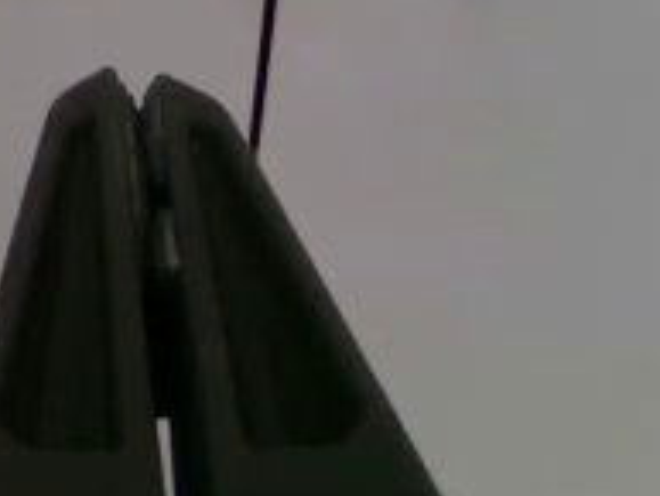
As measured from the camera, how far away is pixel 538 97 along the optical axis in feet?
1.440

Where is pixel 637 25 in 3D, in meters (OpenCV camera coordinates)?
(0.104, -0.078, 0.417)

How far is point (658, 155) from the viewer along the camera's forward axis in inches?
18.02

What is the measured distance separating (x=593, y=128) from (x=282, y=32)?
12.2 cm

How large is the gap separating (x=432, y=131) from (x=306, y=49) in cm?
6.2

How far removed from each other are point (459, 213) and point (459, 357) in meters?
0.090

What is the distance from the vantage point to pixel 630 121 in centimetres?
44.6

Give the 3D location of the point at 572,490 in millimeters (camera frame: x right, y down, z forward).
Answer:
(115, 121, 613)

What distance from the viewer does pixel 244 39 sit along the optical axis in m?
0.423

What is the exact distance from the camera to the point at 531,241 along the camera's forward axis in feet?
1.610

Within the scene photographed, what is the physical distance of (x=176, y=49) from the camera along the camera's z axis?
42.7cm

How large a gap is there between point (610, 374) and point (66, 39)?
289 millimetres

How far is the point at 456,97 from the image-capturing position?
43.9 centimetres

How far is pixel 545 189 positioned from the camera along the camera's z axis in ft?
1.546

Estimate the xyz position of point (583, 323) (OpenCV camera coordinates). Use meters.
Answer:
(0.105, 0.032, 0.525)

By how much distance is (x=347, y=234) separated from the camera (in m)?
0.491
